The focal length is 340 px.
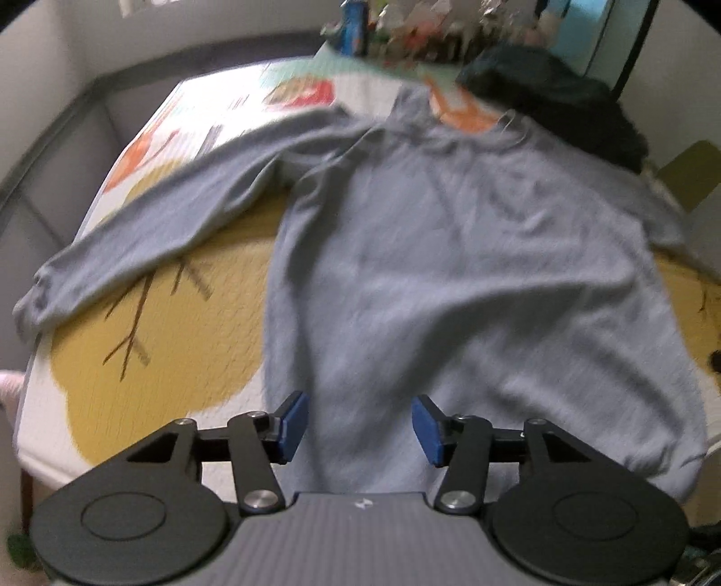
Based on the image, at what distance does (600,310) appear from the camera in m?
0.30

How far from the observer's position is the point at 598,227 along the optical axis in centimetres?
37.2

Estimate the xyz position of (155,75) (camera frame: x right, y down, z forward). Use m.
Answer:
(-0.946, -1.103, 1.049)

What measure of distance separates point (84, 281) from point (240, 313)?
245 mm

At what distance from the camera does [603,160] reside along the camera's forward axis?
0.48 meters

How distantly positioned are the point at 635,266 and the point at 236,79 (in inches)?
32.03

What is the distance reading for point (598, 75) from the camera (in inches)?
49.33

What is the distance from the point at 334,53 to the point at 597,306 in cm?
78.4

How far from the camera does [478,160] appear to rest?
0.39 meters

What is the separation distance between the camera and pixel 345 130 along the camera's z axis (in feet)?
1.25

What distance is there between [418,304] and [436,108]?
1.370ft

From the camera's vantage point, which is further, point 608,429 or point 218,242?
point 218,242

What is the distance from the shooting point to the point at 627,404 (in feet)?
0.82

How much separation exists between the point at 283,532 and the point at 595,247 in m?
0.46

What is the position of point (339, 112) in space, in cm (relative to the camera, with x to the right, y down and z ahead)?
(-2.7, -28.2, 41.4)

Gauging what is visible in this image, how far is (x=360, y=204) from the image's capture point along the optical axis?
1.134 ft

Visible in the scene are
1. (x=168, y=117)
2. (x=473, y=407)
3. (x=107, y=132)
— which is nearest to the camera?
(x=473, y=407)

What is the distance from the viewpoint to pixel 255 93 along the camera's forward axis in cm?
52.1

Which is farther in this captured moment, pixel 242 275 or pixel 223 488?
pixel 242 275

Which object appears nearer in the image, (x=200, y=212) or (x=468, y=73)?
(x=200, y=212)

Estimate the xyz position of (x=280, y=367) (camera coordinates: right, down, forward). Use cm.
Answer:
(-6.0, 4.1, 25.2)

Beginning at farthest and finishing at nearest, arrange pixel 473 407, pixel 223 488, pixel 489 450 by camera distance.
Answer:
1. pixel 473 407
2. pixel 223 488
3. pixel 489 450

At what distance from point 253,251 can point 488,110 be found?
20.71 inches
